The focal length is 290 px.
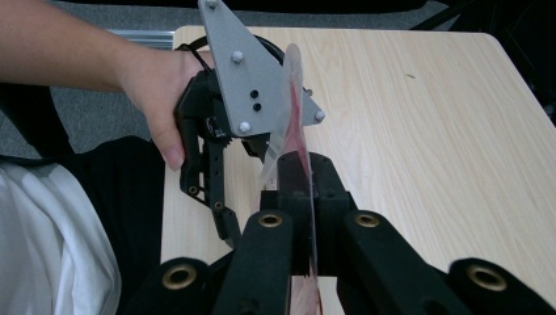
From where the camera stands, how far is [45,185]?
0.345 metres

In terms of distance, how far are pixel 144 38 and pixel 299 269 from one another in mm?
1383

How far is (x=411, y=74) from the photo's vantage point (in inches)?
18.44

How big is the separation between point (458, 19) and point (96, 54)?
1.608 m

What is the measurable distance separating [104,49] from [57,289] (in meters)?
0.249

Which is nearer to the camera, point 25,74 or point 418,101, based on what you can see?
point 25,74

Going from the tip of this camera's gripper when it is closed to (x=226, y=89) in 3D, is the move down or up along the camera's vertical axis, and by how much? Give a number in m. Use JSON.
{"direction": "up", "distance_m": 0.045}

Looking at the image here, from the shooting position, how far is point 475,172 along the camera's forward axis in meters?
0.396

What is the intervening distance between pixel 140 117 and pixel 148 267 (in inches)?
33.01

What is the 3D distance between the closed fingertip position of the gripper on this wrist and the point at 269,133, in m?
0.067

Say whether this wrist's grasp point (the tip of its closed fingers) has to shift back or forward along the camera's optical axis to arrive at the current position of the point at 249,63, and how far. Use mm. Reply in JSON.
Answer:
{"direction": "forward", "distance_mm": 50}

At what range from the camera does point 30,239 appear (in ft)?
0.954

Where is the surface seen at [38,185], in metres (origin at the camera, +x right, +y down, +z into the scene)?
(-0.282, 0.033, 0.333)

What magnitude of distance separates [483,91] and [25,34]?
1.985 feet

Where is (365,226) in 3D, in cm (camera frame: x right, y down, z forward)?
(2.1, 1.7, 6.8)

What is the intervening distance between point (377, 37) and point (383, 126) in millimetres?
189

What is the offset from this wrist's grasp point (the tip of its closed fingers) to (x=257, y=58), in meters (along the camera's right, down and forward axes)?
(-0.020, -0.063, 0.051)

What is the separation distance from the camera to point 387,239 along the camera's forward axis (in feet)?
0.208

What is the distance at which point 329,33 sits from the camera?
0.490 m

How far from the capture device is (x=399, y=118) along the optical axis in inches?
16.64

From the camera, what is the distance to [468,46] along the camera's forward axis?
1.707ft

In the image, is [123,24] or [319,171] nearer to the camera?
[319,171]

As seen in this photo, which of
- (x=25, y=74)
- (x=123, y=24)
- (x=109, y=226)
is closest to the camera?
(x=25, y=74)

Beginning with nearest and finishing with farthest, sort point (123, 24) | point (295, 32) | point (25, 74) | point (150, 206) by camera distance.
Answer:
point (25, 74) → point (150, 206) → point (295, 32) → point (123, 24)

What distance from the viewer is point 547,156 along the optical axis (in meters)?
0.425

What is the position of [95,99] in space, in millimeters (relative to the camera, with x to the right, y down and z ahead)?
(-702, -224, 1088)
